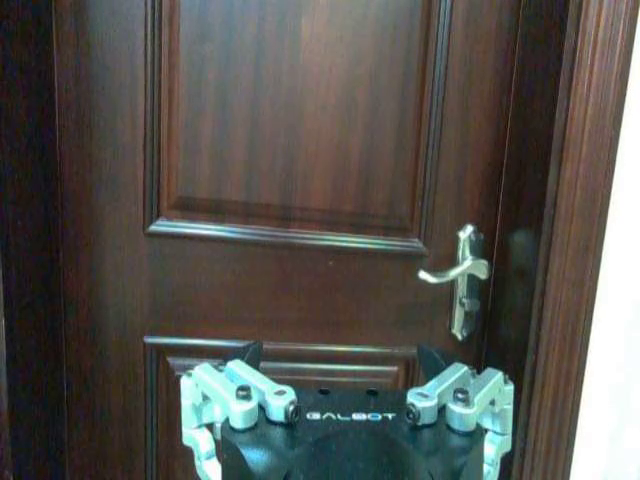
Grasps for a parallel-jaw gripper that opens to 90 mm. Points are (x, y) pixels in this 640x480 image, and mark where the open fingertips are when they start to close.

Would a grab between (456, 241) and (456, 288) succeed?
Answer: Yes

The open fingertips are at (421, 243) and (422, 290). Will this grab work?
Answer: No

